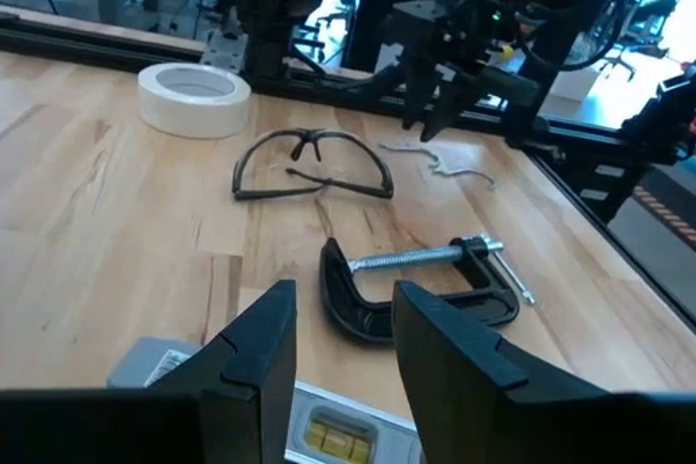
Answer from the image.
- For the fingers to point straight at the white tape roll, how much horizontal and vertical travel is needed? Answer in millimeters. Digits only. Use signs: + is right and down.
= (-131, -27)
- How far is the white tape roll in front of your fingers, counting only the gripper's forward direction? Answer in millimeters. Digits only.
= 351
